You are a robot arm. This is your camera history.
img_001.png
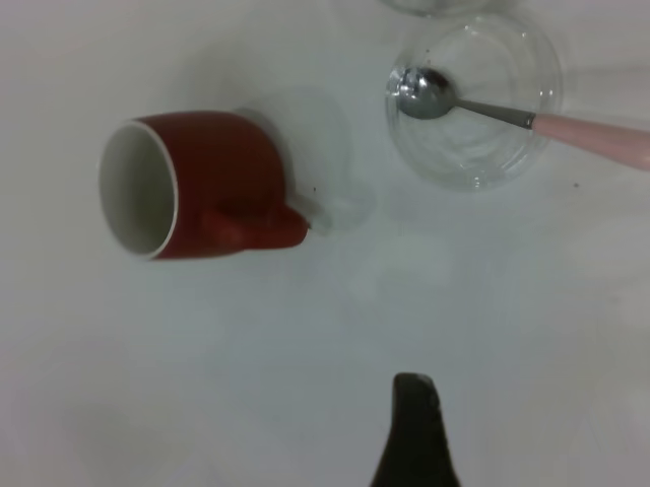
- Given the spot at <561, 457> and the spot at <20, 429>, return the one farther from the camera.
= spot at <20, 429>
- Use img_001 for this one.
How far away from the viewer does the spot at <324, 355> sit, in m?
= 0.402
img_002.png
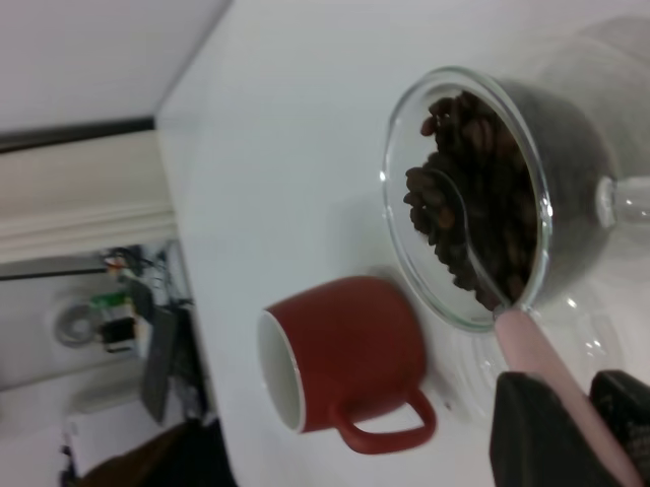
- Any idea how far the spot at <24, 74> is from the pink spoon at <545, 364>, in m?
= 0.706
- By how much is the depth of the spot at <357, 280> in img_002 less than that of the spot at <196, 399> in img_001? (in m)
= 0.101
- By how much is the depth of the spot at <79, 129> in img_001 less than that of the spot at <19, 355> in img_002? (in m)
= 2.490
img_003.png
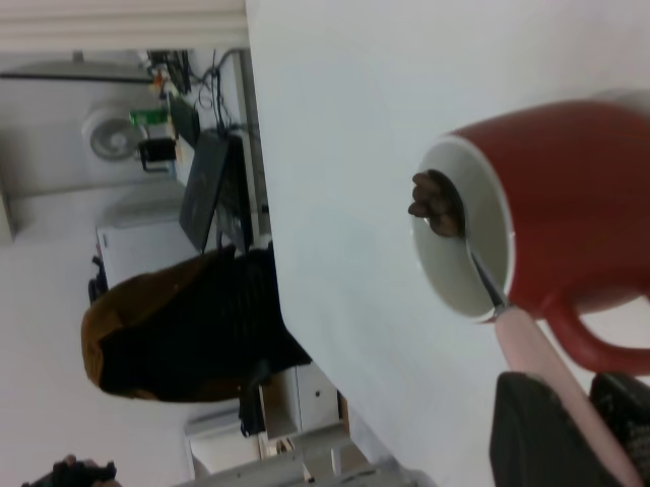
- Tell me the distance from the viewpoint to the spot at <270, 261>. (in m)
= 2.417
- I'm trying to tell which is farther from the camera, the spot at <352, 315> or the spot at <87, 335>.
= spot at <87, 335>
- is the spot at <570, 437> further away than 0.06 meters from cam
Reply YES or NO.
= YES
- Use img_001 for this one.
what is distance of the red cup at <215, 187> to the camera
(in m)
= 0.344
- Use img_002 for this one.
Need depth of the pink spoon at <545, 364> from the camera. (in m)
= 0.128
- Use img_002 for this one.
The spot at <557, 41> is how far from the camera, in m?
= 0.252
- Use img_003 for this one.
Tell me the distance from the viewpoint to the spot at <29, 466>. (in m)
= 3.328
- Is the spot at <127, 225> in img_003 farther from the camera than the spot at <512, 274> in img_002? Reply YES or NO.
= YES
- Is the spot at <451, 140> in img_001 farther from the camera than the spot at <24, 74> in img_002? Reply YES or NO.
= NO
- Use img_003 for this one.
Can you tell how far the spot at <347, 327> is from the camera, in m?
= 0.660
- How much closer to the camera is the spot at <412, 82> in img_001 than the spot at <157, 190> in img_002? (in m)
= 0.639
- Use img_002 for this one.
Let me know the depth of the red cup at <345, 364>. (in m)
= 0.356
